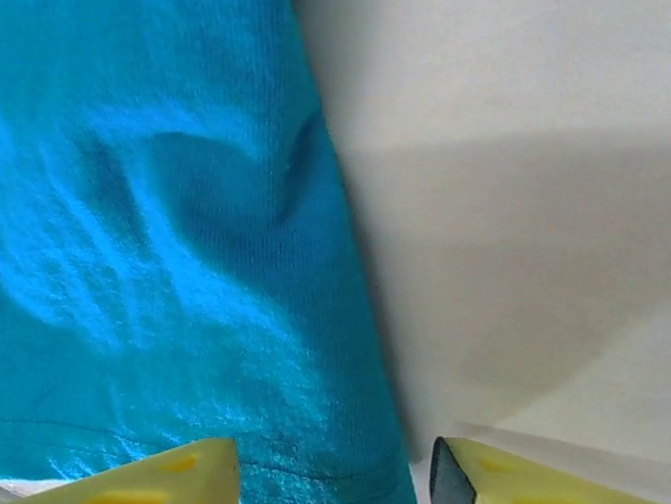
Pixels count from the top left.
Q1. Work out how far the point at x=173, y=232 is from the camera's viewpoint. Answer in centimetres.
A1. 8.3

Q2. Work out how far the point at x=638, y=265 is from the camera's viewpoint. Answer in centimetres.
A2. 7.3

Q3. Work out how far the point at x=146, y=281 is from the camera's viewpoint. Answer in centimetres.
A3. 9.7

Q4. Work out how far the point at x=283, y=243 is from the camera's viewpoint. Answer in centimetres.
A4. 8.2

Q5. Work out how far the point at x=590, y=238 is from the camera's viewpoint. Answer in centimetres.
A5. 7.4

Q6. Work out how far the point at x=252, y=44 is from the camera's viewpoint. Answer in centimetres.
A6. 7.1

